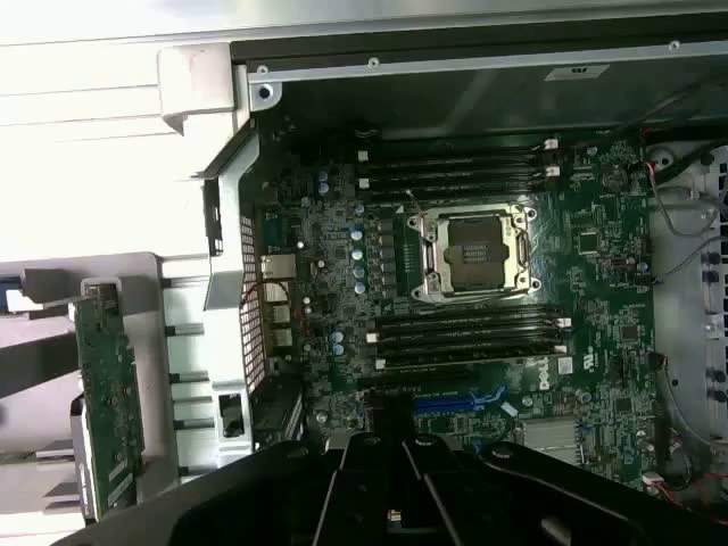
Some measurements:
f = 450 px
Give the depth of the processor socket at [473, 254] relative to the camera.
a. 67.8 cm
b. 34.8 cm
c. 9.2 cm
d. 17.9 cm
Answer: b
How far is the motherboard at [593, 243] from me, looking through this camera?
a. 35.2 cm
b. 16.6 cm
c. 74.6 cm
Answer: a
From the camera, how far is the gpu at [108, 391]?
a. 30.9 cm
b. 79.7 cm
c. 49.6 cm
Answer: a
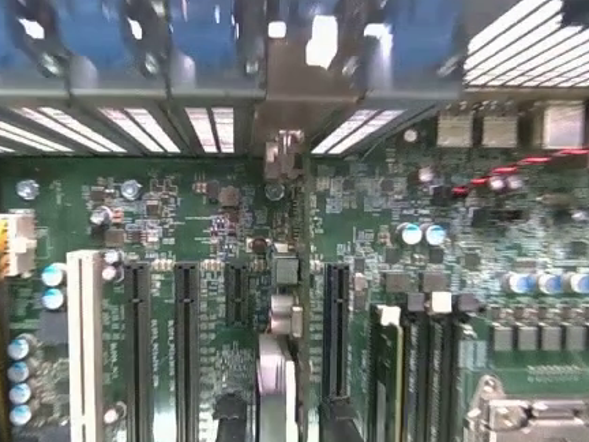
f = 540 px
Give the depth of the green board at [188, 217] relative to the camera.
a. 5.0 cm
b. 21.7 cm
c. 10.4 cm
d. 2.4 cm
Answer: b
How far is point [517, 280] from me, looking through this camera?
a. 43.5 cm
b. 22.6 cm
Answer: b
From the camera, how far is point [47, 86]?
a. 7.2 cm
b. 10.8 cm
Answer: b
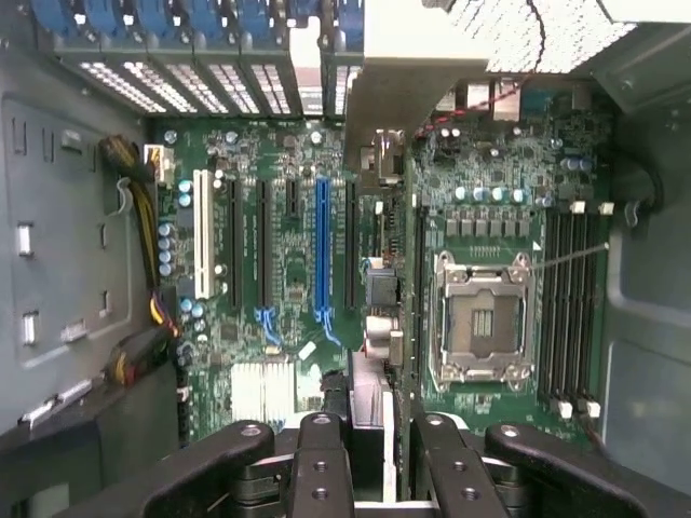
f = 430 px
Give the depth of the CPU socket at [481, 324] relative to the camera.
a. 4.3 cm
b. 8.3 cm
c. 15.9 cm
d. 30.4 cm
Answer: d
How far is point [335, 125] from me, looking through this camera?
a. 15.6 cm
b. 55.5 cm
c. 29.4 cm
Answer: c
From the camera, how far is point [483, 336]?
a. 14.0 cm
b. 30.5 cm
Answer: b
